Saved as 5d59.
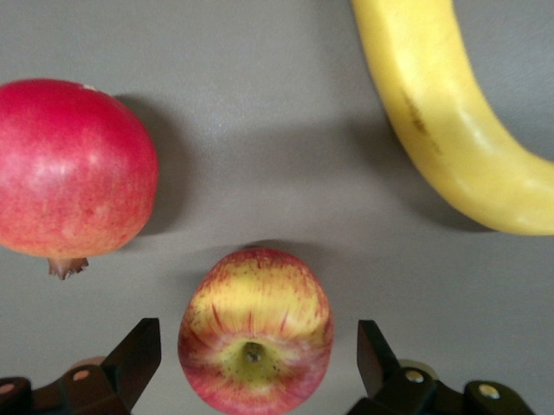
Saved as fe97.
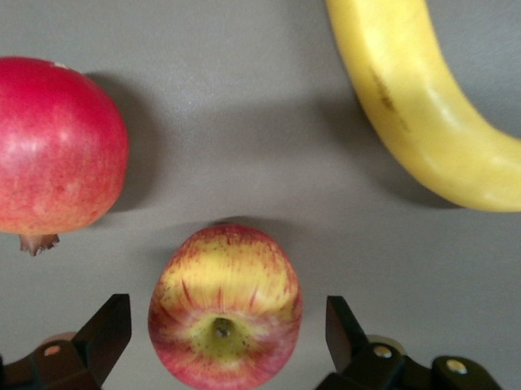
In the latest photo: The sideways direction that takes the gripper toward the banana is right.
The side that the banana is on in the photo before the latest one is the right.
